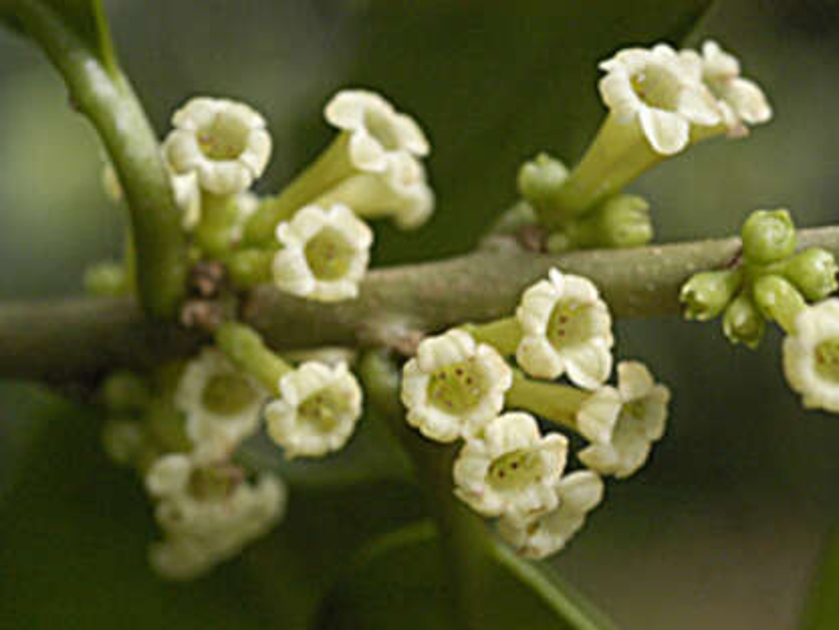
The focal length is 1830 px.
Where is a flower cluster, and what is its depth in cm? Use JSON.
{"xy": [305, 208], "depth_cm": 10.3}
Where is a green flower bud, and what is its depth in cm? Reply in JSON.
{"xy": [614, 225], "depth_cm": 10.3}
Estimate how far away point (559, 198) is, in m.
0.10
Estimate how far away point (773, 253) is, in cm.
9.5
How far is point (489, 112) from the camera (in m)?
0.13
